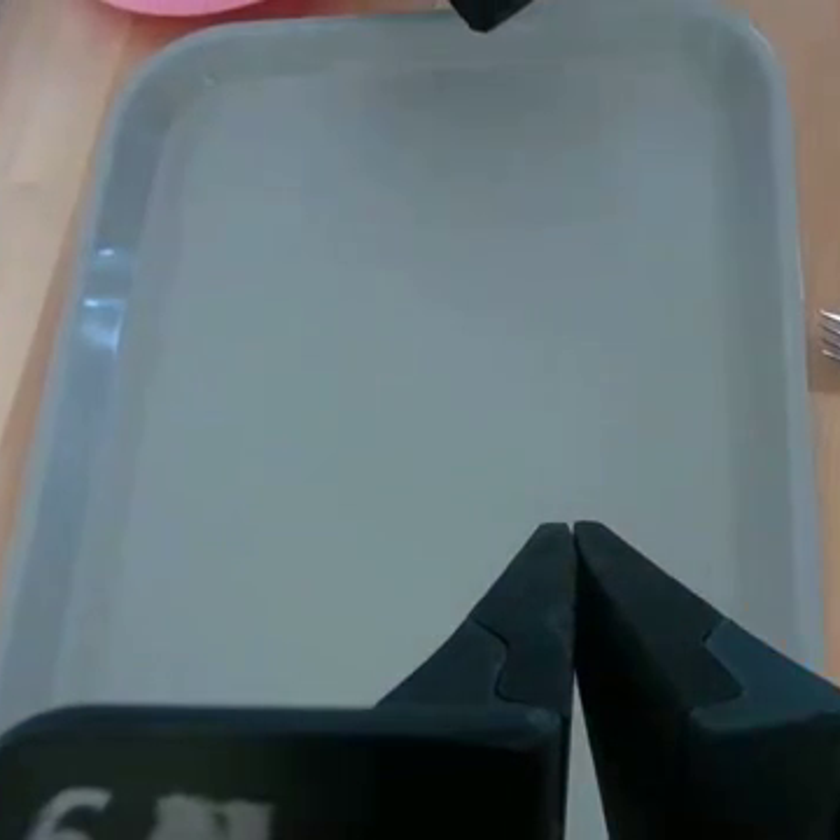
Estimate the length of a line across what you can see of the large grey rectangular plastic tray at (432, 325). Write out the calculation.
Real span: about 36.9 cm
Edges: (46, 398), (802, 336)
Apparent span = sqrt((802 - 46)^2 + (398 - 336)^2) = 759 px
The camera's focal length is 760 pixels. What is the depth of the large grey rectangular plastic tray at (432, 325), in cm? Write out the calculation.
Distance from the camera = focal length * real span / apparent span = 760 * 36.9 / 759 = 36.9 cm
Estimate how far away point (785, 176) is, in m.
0.366
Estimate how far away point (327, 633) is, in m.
0.337
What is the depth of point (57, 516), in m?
0.366
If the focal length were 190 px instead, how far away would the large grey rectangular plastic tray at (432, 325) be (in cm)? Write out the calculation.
Distance from the camera = focal length * real span / apparent span = 190 * 36.9 / 759 = 9.2 cm
